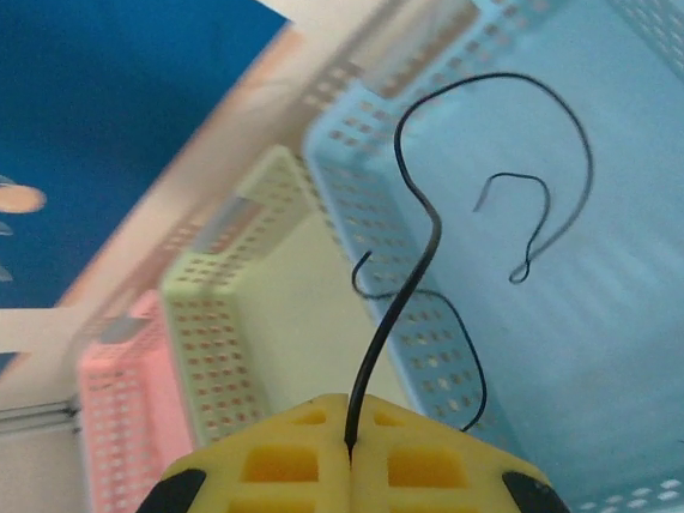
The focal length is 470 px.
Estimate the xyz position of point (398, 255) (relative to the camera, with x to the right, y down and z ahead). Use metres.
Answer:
(0.040, 0.000, 0.338)

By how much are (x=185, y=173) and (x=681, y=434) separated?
0.38 m

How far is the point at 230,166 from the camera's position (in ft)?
1.32

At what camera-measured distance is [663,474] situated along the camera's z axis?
0.25 meters

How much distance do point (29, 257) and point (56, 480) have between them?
1.831ft

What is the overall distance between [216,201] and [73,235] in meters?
0.13

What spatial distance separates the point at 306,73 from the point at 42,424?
0.79 m

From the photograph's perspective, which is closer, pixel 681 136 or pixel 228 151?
pixel 681 136

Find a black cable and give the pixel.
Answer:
(411, 289)

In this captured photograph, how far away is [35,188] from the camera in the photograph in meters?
0.35

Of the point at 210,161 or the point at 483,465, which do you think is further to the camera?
the point at 210,161

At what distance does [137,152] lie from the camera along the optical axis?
1.151ft

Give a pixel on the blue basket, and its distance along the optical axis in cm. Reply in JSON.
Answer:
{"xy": [660, 299], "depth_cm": 25.8}

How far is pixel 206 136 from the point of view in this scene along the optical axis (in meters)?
0.36

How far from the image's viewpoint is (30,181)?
339mm

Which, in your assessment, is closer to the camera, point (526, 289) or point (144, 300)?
point (526, 289)

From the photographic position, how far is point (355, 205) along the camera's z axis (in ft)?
1.10

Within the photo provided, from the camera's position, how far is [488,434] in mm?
287

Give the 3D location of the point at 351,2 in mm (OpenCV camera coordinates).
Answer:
(6, -161, 296)
